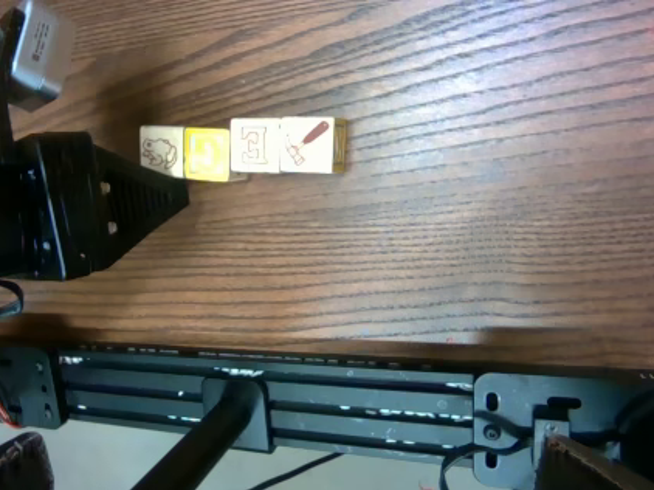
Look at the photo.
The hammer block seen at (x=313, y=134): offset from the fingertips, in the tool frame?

right 12 millimeters, then up 28 millimeters, then forward 209 millimeters

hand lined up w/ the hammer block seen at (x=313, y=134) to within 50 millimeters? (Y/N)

Y

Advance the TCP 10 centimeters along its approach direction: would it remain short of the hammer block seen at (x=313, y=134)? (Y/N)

Y

